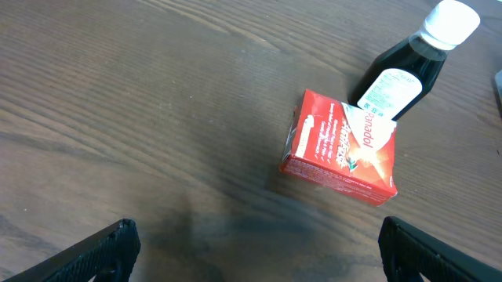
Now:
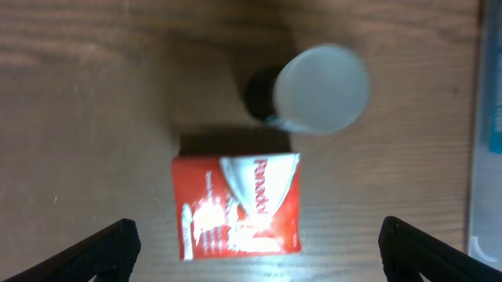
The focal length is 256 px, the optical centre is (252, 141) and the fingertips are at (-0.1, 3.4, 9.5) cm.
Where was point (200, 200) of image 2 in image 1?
[323, 116]
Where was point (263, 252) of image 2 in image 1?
[363, 181]
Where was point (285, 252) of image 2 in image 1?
[382, 188]
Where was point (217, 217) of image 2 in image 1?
[332, 132]
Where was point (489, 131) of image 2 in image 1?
out of view
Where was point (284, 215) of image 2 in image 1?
[384, 155]
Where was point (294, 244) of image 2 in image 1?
[390, 185]
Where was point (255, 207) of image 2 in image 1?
[362, 139]
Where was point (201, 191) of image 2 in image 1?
[325, 111]
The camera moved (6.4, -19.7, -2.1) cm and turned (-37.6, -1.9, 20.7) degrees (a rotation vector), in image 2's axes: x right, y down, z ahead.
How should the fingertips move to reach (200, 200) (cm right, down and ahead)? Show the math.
In image 1: (323, 116)
Lens distortion: small
With the camera's turn undone = (323, 116) rotated by (37.6, 1.9, -20.7) degrees = (305, -139)
Disparity in y = -139 - 200 = -339 px
Pixels from centre = -139 - 141 = -280 px
Depth = (focal length × move down - pixels from centre × move ahead) / disparity = (256 × (-19.7) - (-280) × (-2.1)) / (-339) = (-5043.2 - 588) / (-339) = -5631.2 / (-339) = 16.6 cm
Right of the camera = (x - centre x) × depth / focal length = (200 - 252) × 16.6 / 256 = -3.4 cm
Down from the camera = (y - centre y) × depth / focal length = (200 - 141) × 16.6 / 256 = 3.8 cm
From the fingertips = (right, down, depth) - fingertips = (-3.4, 3.8, 16.6) - (-0.1, 3.4, 9.5) = (-3.3, 0.4, 7.1) cm
Would the fingertips close on that exact spot? no
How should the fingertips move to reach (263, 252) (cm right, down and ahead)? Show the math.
In image 1: (363, 181)
Lens distortion: small
With the camera's turn undone = (363, 181) rotated by (37.6, 1.9, -20.7) degrees = (369, -53)
Disparity in y = -53 - 252 = -305 px
Pixels from centre = -53 - 141 = -194 px
Depth = (focal length × move down - pixels from centre × move ahead) / disparity = (256 × (-19.7) - (-194) × (-2.1)) / (-305) = (-5043.2 - 407.4) / (-305) = -5450.6 / (-305) = 17.9 cm
Right of the camera = (x - centre x) × depth / focal length = (263 - 252) × 17.9 / 256 = 0.8 cm
Down from the camera = (y - centre y) × depth / focal length = (252 - 141) × 17.9 / 256 = 7.8 cm
From the fingertips = (right, down, depth) - fingertips = (0.8, 7.8, 17.9) - (-0.1, 3.4, 9.5) = (0.9, 4.4, 8.4) cm
Would the fingertips close on that exact spot? no
